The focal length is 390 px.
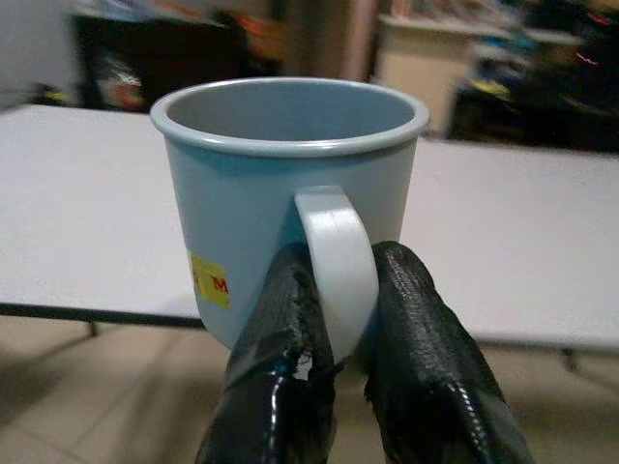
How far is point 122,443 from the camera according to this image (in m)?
0.802

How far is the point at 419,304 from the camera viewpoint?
6.6cm

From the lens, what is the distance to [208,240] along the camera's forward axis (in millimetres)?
112

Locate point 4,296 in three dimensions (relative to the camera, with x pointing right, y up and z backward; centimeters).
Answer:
(-25.7, -5.8, -32.8)

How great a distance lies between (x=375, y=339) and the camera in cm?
7.0

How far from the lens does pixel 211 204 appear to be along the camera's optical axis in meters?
0.103

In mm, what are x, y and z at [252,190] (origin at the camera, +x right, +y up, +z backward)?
(-14, 9, -95)

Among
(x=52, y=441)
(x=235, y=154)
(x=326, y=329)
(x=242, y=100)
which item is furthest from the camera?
(x=52, y=441)

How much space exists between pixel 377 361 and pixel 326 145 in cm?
4.7

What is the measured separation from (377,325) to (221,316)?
0.068m

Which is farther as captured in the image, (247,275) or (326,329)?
(247,275)

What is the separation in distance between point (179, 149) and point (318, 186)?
3.9 centimetres

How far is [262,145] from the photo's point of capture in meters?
0.088

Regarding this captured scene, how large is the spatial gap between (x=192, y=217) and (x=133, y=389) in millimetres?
925

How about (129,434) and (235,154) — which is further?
(129,434)

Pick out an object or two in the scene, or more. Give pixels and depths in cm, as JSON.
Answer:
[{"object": "blue mug", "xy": [280, 185], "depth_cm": 9.3}]

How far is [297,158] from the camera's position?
0.292ft

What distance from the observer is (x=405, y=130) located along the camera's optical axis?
0.335ft
